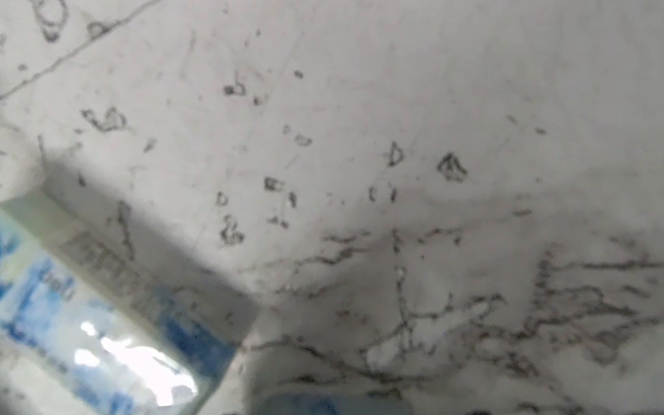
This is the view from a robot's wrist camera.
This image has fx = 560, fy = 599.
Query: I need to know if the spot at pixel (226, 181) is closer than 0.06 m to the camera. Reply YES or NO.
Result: NO.
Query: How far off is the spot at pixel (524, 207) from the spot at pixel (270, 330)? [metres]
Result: Best guess: 0.05 m.
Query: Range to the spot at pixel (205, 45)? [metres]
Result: That's 0.09 m.
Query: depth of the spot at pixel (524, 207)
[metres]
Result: Depth: 0.09 m.
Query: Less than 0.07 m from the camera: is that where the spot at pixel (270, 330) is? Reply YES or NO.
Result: NO.
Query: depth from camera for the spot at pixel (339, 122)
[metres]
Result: That's 0.09 m.
